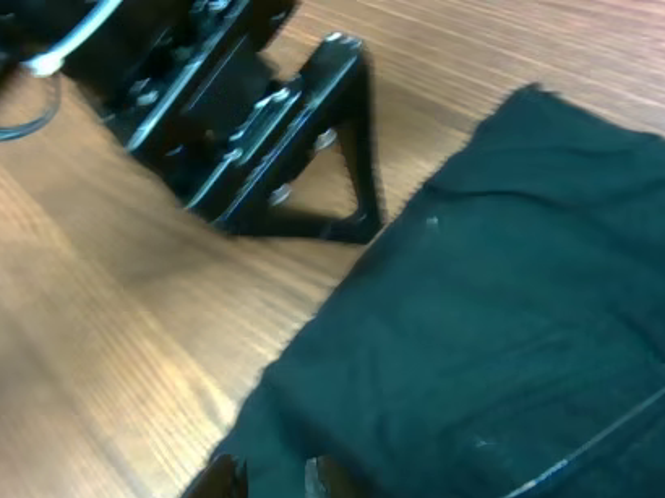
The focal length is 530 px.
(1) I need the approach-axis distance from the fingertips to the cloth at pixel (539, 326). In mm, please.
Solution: It's 142 mm.
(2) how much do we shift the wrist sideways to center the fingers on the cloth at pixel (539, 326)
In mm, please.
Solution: Maybe 121 mm to the right.
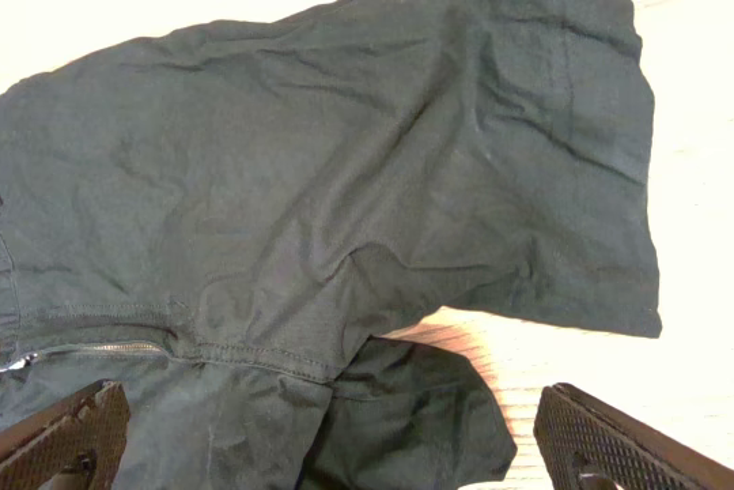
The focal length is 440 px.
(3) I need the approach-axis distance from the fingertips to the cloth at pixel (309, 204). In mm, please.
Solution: It's 210 mm.
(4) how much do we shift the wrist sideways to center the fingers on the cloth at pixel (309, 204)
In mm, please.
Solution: Maybe 17 mm to the left.
